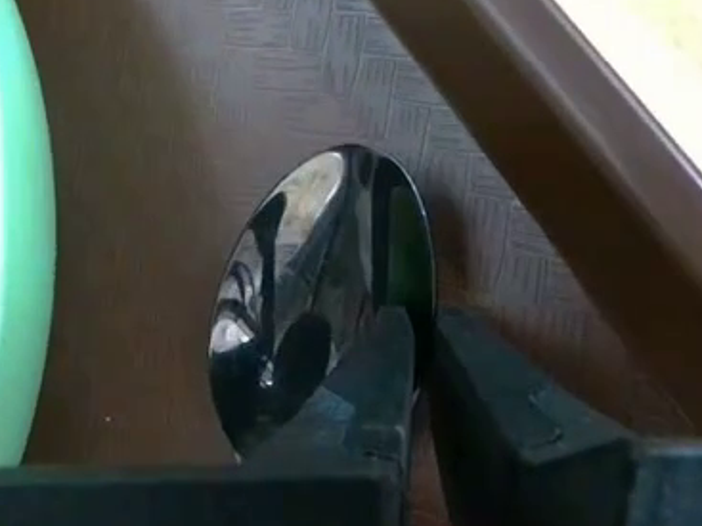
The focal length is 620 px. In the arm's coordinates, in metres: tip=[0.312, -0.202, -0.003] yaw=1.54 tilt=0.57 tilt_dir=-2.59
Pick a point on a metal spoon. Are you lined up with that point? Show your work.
Metal spoon: pixel (333, 251)
Where the gripper would land: (422, 327)
Error right in the picture ≈ -0.015 m
Error up in the picture ≈ 0.015 m
Picture right, in the arm's axes = (cos(yaw), sin(yaw)) = (cos(1.54), sin(1.54)) = (0.031, 1.000)
Picture up, in the arm's axes = (-sin(yaw), cos(yaw)) = (-1.000, 0.031)
Move = error right · picture right + error up · picture up = -0.015 · (0.031, 1.000) + 0.015 · (-1.000, 0.031) = (-0.015, -0.015) m
Target = tip + move = (0.312, -0.202) + (-0.015, -0.015) = (0.297, -0.217) m
Length of the move = √((-0.015)² + (-0.015)²) = 0.021 m
Lined up (within 0.02 m)? 0.021 ≥ 0.02, so no
